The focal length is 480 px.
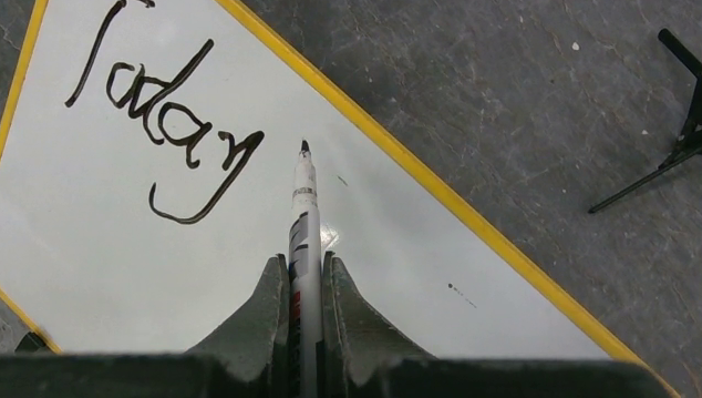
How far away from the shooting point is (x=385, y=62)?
42.3 centimetres

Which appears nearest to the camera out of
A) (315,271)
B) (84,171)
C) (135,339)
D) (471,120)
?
(315,271)

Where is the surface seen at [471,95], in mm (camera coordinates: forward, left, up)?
(428, -103, 89)

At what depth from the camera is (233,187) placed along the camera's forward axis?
0.22 metres

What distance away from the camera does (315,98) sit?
196 mm

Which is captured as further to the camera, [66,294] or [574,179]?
[574,179]

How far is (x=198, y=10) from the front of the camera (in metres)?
0.20

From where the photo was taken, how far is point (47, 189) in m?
0.27

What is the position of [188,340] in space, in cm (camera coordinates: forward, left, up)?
(26.8, 9.4, -8.2)

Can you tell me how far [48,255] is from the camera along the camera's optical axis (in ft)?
0.94

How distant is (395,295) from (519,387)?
18.0cm

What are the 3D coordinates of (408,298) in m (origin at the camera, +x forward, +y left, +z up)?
(0.210, -0.024, -0.044)

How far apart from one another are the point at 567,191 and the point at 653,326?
13.1cm

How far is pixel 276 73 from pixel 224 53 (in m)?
0.03

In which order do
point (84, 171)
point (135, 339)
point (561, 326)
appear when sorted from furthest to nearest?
point (135, 339)
point (84, 171)
point (561, 326)

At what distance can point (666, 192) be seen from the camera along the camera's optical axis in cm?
43.5

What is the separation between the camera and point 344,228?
21.0 centimetres

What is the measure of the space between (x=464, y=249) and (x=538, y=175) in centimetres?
25.7

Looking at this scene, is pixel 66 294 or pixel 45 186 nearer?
pixel 45 186

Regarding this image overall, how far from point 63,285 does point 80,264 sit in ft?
0.09

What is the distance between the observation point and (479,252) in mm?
194

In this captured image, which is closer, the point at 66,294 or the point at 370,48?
the point at 66,294

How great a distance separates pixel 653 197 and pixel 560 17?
7.13 inches
